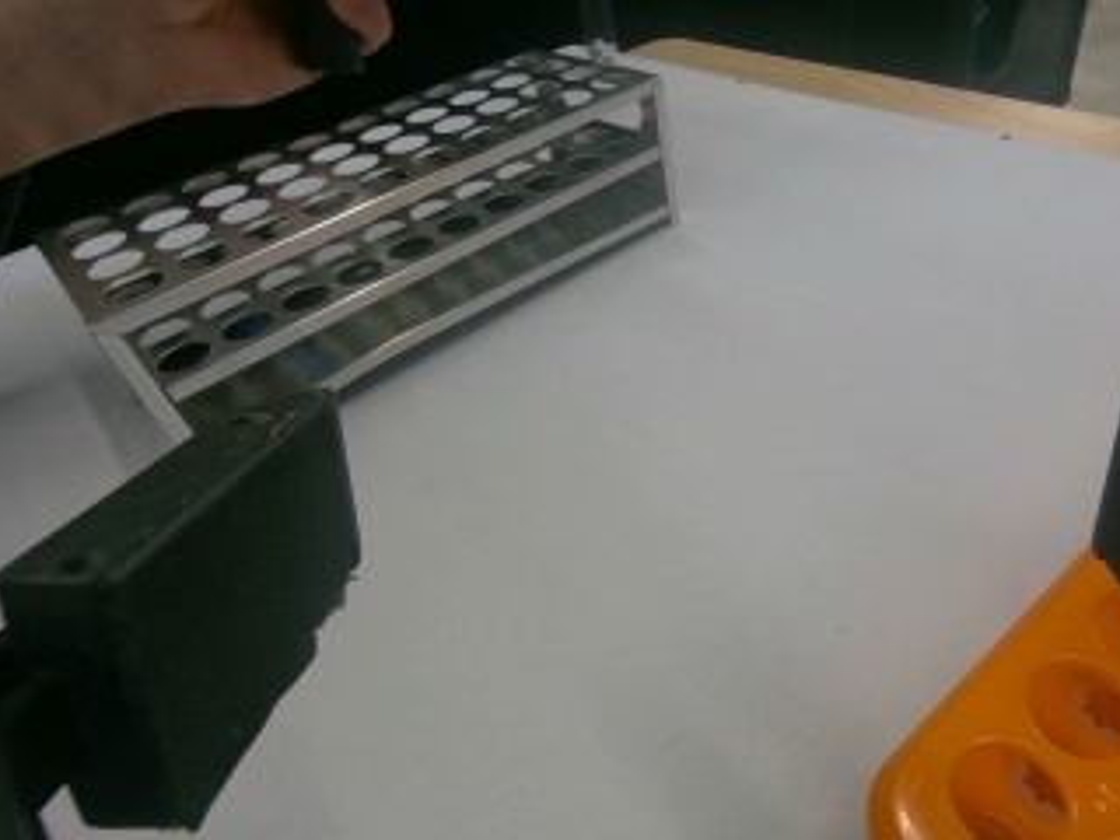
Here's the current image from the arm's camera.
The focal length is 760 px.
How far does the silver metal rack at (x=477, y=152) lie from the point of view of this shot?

About 30.0 centimeters.

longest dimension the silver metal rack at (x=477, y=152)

Roughly 23.9 centimeters.

